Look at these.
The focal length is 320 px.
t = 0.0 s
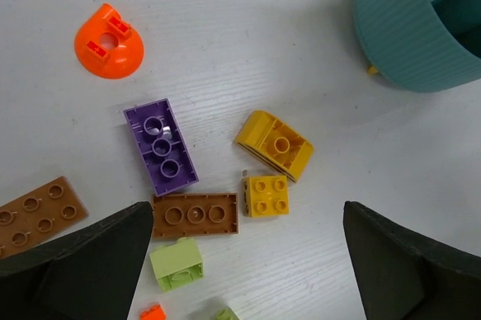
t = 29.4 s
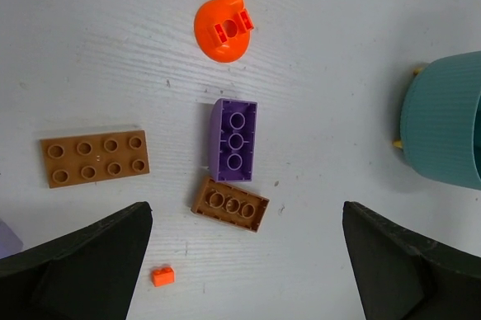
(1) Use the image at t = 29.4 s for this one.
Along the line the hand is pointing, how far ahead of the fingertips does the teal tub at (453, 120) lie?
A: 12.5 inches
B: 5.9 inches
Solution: B: 5.9 inches
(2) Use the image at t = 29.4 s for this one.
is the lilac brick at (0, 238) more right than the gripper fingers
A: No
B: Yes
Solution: A: No
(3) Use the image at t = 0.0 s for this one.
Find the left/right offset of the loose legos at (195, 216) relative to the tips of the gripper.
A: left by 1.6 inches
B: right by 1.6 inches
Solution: A: left by 1.6 inches
